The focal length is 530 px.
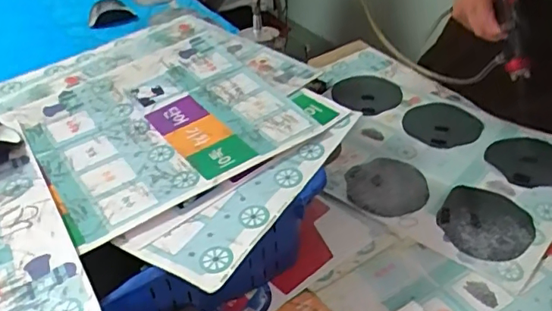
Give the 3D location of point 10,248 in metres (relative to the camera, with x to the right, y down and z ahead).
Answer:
(-0.321, 0.112, 0.637)

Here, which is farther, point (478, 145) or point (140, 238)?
point (478, 145)

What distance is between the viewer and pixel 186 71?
0.978 meters

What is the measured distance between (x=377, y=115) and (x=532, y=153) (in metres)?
0.310

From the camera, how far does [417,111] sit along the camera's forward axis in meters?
1.166

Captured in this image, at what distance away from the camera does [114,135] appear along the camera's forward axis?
32.89 inches

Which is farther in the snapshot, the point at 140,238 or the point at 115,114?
the point at 115,114

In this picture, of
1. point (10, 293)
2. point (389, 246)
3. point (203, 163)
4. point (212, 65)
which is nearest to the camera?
point (10, 293)

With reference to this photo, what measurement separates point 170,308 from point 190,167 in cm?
19.6

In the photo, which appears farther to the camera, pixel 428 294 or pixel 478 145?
pixel 478 145

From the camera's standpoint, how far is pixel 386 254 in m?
0.837

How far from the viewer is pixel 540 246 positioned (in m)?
0.825

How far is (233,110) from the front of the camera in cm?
88.0

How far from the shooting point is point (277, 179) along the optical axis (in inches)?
28.79

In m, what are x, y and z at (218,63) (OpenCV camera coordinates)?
(-0.106, -0.171, 0.980)

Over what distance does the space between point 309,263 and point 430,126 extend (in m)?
0.448

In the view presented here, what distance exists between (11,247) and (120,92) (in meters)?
0.349

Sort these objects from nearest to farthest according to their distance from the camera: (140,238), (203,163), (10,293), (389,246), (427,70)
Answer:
(10,293), (140,238), (203,163), (389,246), (427,70)

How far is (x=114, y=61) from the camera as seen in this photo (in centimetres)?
105.4

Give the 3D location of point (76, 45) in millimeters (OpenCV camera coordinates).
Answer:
(-622, -341, 1642)

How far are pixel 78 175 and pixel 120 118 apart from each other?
17.8 centimetres

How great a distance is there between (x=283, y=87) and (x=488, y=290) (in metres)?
0.469

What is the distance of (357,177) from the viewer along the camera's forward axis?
96.2cm
